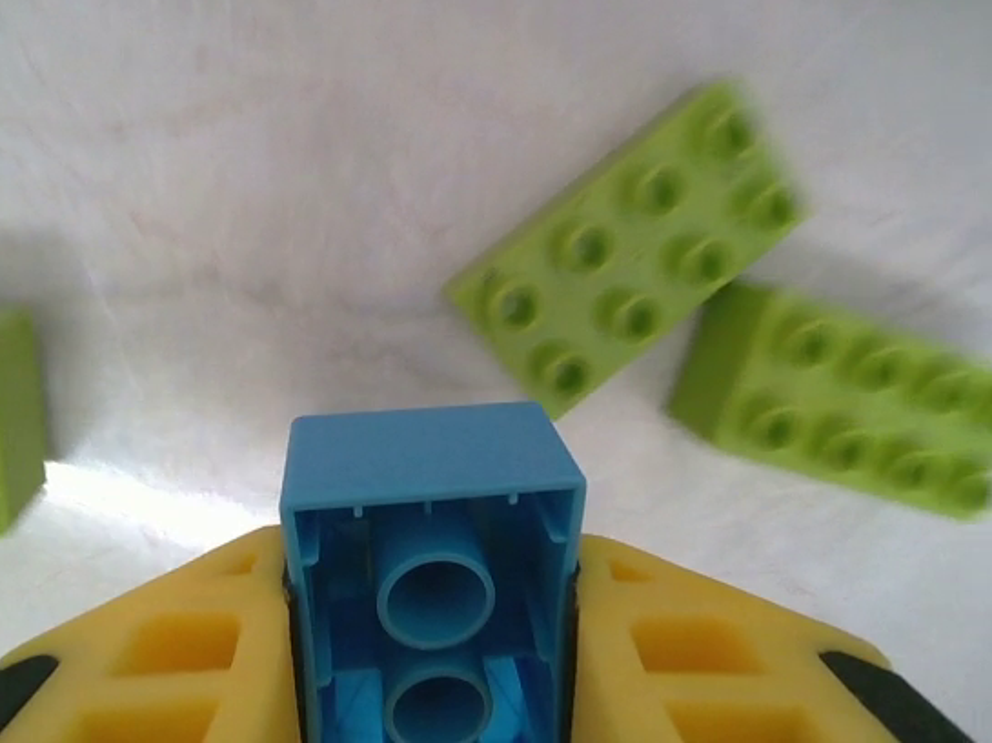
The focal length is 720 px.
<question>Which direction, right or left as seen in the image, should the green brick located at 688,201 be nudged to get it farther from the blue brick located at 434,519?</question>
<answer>right</answer>
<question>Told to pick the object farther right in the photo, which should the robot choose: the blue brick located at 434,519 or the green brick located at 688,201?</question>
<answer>the green brick</answer>
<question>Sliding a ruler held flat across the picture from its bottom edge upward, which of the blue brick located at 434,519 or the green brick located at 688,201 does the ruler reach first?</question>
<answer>the blue brick</answer>
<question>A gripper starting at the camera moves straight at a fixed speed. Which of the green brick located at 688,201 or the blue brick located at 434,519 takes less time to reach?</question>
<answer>the blue brick</answer>
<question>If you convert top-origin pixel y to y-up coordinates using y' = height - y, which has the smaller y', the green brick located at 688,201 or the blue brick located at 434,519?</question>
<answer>the blue brick</answer>
